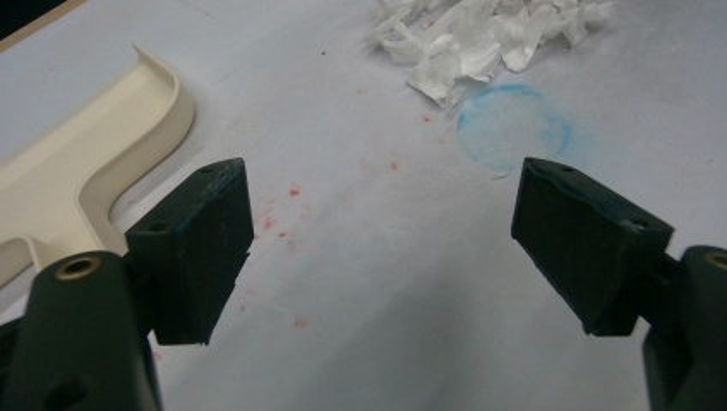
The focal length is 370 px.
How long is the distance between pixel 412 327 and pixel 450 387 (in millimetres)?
21

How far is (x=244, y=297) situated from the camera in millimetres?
143

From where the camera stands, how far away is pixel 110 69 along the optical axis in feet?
0.854

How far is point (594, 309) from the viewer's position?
3.04 inches

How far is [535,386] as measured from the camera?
4.22 inches

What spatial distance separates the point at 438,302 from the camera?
126mm

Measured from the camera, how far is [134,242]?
71 mm

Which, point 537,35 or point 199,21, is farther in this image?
point 199,21

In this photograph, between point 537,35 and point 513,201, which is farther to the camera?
point 537,35

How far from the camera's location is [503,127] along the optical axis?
0.159m

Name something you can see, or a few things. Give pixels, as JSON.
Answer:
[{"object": "smudged blue ring", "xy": [513, 129]}]

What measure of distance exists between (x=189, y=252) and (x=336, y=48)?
173mm

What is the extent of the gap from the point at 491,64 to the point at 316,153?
9.5cm

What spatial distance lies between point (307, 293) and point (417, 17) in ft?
0.548

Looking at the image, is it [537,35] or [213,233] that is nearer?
[213,233]

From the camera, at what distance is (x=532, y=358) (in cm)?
11.1

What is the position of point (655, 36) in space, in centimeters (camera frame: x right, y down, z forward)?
(13.2, -7.7, 16.7)

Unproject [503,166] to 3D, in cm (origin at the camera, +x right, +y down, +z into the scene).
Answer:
(5.6, -1.6, 14.9)
